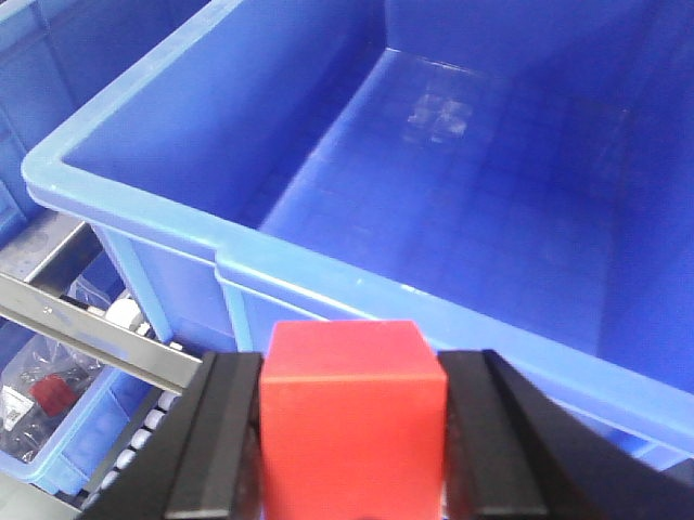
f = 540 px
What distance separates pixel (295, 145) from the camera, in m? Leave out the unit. 0.534
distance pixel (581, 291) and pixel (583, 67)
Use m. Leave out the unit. 0.278
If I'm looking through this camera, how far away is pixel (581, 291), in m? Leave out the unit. 0.439
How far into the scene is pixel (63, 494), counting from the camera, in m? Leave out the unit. 0.797
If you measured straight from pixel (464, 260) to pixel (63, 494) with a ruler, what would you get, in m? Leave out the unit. 0.717
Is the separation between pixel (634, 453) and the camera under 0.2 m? No
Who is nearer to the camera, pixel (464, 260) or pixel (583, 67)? pixel (464, 260)
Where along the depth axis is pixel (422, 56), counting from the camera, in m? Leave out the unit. 0.647
